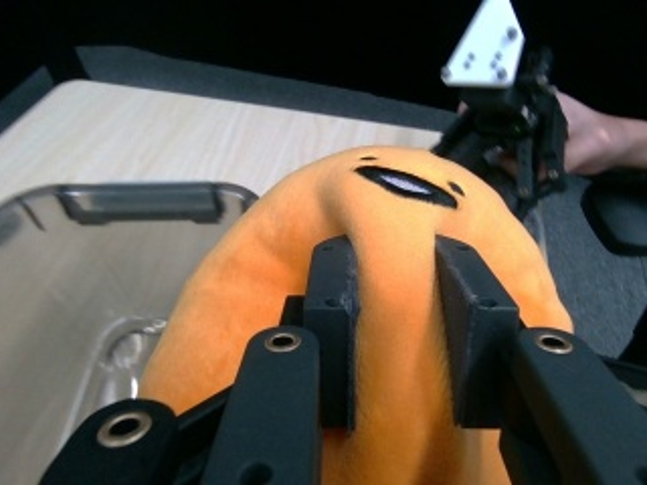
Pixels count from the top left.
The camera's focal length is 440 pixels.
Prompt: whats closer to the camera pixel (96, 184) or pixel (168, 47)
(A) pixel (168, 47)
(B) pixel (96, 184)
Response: (B)

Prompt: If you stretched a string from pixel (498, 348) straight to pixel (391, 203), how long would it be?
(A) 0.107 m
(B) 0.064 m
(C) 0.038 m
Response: (C)

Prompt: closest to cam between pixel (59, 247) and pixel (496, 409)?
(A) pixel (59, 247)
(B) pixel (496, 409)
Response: (B)

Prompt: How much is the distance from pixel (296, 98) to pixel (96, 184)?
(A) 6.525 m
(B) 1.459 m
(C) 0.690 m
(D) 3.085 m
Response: (B)

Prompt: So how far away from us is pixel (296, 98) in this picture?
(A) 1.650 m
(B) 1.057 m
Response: (A)

